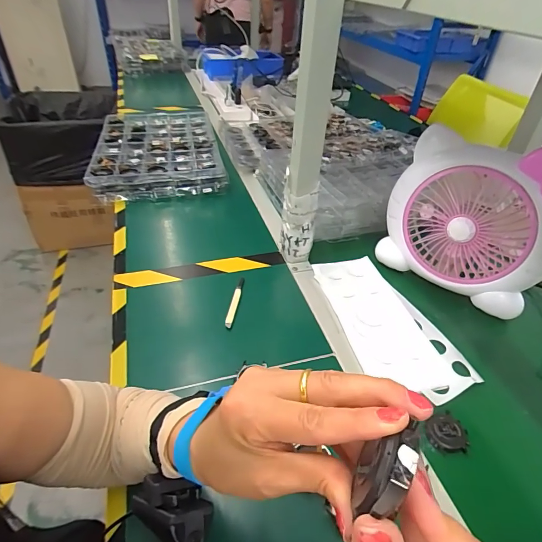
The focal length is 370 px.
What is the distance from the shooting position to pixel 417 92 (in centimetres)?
222.5

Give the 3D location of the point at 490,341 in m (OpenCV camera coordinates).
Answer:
(0.363, 0.116, 0.616)

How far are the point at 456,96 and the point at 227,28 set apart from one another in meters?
1.57

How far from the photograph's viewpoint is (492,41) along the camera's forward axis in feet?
6.58

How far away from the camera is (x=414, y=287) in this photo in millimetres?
684

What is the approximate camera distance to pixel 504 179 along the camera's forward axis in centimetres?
52.5

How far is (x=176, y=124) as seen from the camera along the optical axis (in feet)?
3.61

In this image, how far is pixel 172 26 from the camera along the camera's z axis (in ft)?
6.89

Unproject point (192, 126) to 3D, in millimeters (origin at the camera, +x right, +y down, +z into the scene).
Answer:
(-231, -429, 1102)

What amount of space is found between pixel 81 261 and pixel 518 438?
179.7 cm

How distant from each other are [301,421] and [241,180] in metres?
0.84

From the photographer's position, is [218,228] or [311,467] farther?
[218,228]

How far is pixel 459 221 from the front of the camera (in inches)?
22.33

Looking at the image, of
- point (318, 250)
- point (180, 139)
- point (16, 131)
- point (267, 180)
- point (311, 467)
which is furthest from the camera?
point (16, 131)

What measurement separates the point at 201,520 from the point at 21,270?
181.7cm

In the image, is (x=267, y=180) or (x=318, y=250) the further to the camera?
(x=267, y=180)

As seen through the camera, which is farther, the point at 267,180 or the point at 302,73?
the point at 267,180

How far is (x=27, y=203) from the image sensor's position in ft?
5.33

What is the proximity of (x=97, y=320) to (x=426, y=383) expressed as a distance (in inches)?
54.49

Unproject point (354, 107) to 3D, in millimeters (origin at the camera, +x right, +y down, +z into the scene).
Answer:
(363, -710, 1613)

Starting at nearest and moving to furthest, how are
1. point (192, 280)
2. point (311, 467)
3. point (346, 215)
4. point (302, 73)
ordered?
point (311, 467) → point (302, 73) → point (192, 280) → point (346, 215)

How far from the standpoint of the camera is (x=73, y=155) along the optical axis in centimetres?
153.8

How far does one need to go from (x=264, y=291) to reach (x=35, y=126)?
1379 mm
